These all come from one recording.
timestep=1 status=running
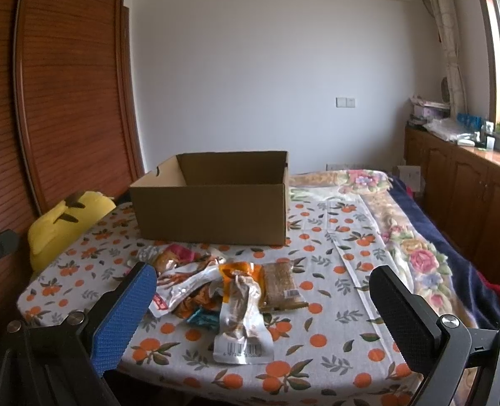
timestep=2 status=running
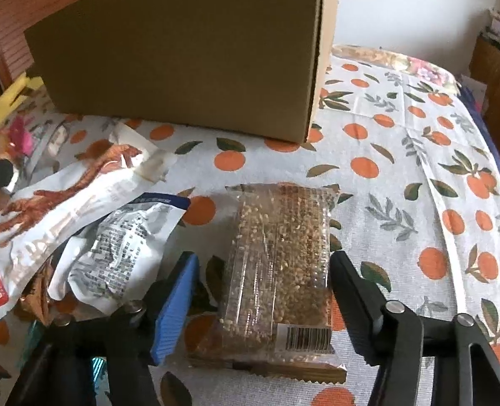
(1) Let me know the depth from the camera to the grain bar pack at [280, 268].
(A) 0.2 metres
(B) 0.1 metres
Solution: (B)
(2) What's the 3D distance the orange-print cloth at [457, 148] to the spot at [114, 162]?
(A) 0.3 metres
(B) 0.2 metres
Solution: (A)
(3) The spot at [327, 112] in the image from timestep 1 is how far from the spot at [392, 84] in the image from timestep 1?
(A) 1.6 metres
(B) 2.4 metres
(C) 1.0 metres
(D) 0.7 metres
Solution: (D)
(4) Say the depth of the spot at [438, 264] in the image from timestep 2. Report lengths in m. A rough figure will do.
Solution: 0.1 metres
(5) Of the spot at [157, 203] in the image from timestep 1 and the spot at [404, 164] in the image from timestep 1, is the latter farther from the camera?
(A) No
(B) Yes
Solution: (B)
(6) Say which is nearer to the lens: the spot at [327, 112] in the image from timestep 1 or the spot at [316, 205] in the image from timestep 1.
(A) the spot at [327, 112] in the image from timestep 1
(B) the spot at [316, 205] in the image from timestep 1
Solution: (B)
